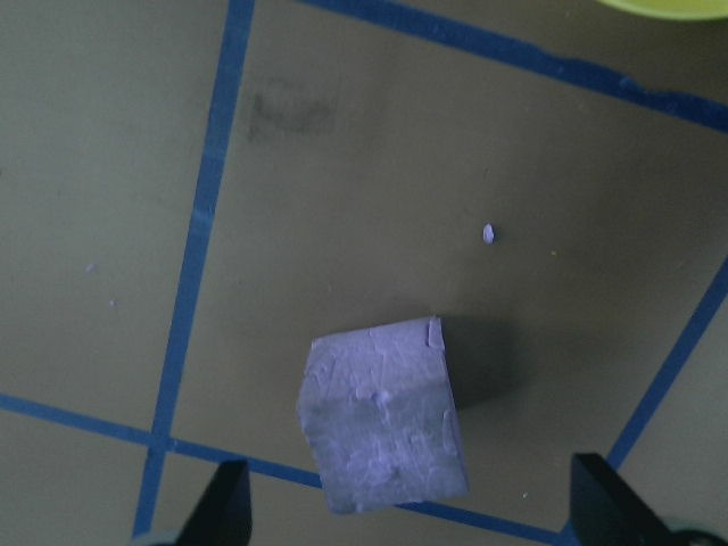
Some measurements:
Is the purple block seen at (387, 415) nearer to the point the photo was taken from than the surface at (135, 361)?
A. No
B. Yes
B

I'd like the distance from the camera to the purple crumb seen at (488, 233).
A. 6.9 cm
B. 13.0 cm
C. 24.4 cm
C

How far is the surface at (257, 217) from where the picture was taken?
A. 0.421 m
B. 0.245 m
B

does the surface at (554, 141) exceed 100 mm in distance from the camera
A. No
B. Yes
B

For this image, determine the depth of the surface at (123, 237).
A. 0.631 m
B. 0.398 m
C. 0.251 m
C

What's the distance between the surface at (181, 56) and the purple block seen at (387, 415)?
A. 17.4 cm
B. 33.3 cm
A

